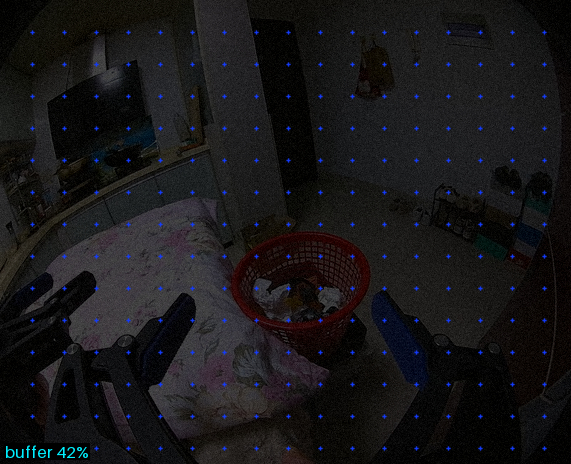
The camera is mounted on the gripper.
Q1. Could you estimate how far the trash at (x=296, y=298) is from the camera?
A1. 0.375 m

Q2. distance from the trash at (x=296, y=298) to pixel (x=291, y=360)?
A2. 0.146 m

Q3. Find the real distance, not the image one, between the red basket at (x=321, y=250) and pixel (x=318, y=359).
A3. 0.205 m

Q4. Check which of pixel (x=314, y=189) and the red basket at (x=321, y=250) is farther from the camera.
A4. Pixel (x=314, y=189)

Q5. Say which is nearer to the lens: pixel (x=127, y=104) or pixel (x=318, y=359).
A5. Pixel (x=318, y=359)

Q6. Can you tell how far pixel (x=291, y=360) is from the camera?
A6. 0.236 m

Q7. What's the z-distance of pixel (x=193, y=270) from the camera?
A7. 0.329 m

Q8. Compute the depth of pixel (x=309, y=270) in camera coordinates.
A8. 0.433 m

